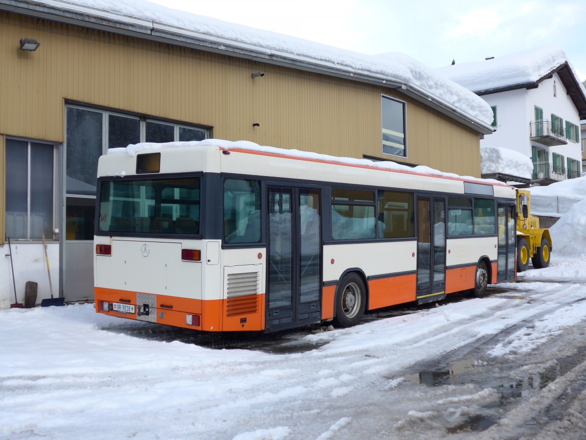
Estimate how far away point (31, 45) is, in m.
10.695
